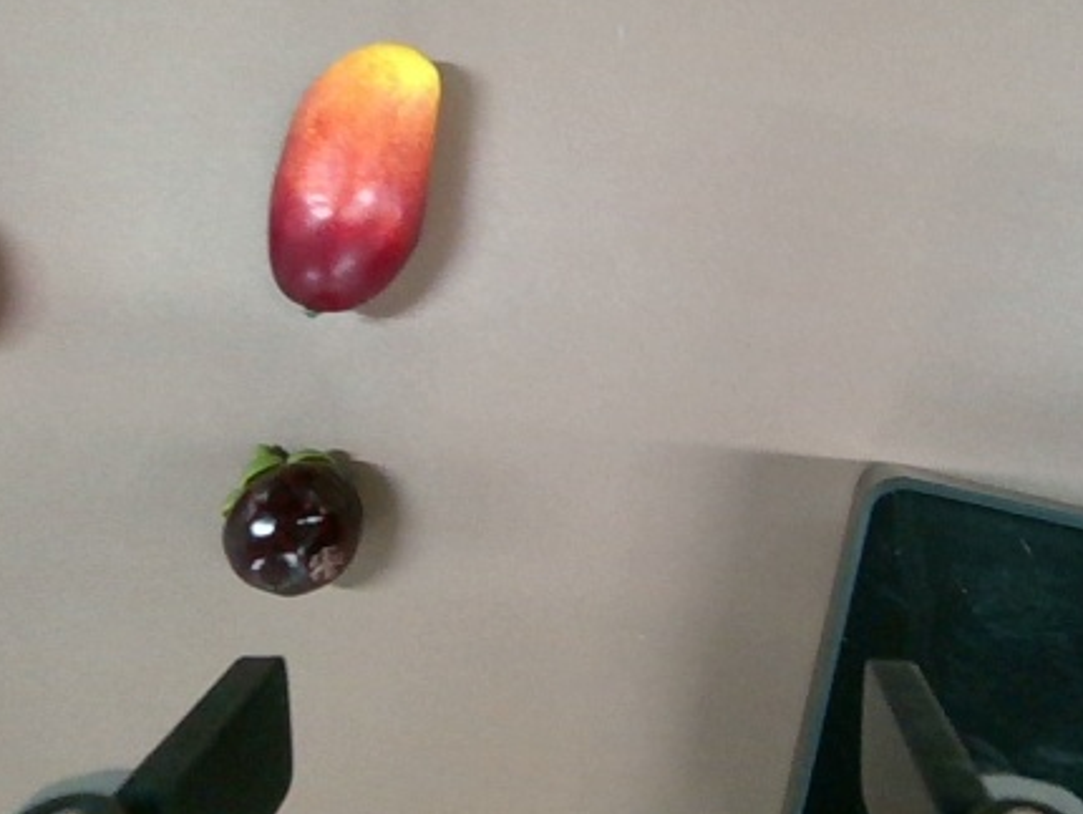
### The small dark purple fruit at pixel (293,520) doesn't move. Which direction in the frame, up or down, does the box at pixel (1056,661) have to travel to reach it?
up

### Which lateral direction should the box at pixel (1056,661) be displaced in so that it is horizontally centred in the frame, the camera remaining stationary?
left

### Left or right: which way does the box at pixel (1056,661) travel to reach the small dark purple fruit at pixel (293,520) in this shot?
left

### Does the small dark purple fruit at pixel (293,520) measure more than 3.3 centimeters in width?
yes

